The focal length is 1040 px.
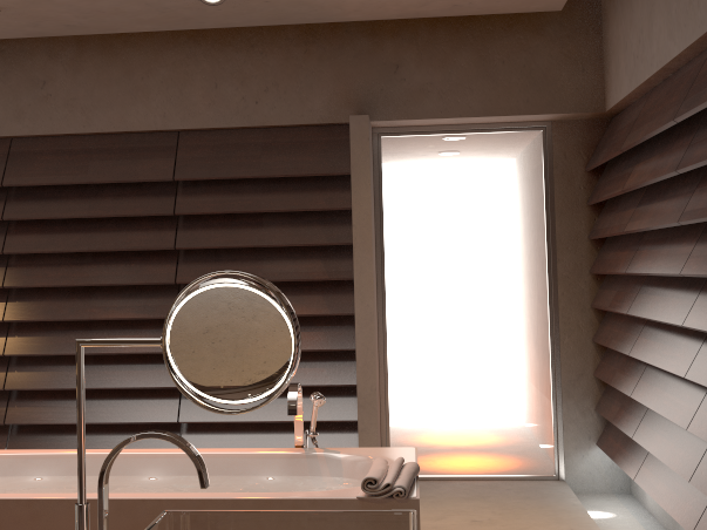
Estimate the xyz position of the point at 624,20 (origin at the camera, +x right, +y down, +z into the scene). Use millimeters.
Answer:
(1307, -1183, 5057)

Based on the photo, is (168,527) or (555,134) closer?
(168,527)

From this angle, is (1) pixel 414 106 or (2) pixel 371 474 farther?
(1) pixel 414 106

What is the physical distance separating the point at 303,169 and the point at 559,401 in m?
1.92

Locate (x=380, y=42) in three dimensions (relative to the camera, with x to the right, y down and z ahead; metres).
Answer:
(0.15, -1.22, 5.68)

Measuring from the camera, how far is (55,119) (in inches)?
227

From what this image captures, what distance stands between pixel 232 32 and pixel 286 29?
0.99 feet

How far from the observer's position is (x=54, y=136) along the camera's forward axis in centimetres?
586

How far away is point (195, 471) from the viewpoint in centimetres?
402

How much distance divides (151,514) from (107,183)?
2940 millimetres

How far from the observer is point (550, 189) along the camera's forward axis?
5.88m

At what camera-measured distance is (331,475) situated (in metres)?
3.96

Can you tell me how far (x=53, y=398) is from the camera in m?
5.77

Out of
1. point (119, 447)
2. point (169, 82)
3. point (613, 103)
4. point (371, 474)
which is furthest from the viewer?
point (169, 82)

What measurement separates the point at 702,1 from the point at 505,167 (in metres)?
2.25

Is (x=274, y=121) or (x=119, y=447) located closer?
(x=119, y=447)

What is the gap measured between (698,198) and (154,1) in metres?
2.66

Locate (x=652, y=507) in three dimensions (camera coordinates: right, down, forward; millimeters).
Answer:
(1485, 1202, 5336)

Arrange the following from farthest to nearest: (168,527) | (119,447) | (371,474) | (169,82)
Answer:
(169,82) > (371,474) > (168,527) > (119,447)

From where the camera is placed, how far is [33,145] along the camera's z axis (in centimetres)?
583

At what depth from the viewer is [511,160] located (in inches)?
233

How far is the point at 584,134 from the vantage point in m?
5.87

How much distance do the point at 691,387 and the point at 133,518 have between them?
7.16 feet
